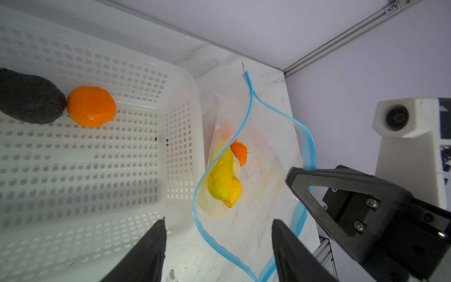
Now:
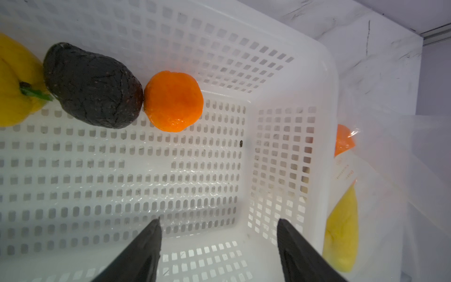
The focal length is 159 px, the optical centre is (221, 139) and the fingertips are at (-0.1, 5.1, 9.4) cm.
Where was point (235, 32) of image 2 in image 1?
[123, 60]
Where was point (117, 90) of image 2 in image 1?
[44, 92]
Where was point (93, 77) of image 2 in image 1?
[25, 85]
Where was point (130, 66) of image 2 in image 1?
[56, 83]
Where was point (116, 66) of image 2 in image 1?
[43, 80]
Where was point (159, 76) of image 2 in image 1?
[78, 89]
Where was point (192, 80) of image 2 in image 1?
[104, 92]
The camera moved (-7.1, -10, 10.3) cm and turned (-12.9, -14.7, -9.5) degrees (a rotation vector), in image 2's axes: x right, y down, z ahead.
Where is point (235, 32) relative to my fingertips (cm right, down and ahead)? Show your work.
Match in image 1: (123, 60)
Lens distortion: small
Corrected for the turn = (123, 60) rotated by (12.9, 14.7, 9.5) degrees = (179, 8)
Shift in x = 179 - 235 = -56 px
Pixels from centre = 179 - 221 = -42 px
Depth = (focal length · move right - pixels from centre · move ahead) / shift = (159 · (-7.1) - (-42) · 10.3) / (-56) = (-1128.9 - (-432.6)) / (-56) = -696.3 / (-56) = 12.4 cm
Right of the camera ≈ 1.1 cm
Down from the camera ≈ -7.8 cm
Offset = (right, down, depth) - fingertips = (1.1, -7.8, 12.4) - (-0.1, 5.1, 9.4) = (1.2, -12.9, 3.0) cm
Between the fingers? no
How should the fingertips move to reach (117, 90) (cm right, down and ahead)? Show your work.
Match in image 1: (44, 92)
Lens distortion: small
Corrected for the turn = (44, 92) rotated by (12.9, 14.7, 9.5) degrees = (115, 41)
Shift in y = 41 - 90 = -49 px
Pixels from centre = 41 - 139 = -98 px
Depth = (focal length · move down - pixels from centre · move ahead) / shift = (159 · (-10) - (-98) · 10.3) / (-49) = (-1590 - (-1009.4)) / (-49) = -580.6 / (-49) = 11.8 cm
Right of the camera ≈ -7.7 cm
Down from the camera ≈ -3.4 cm
Offset = (right, down, depth) - fingertips = (-7.7, -3.4, 11.8) - (-0.1, 5.1, 9.4) = (-7.6, -8.5, 2.4) cm
Between the fingers? no
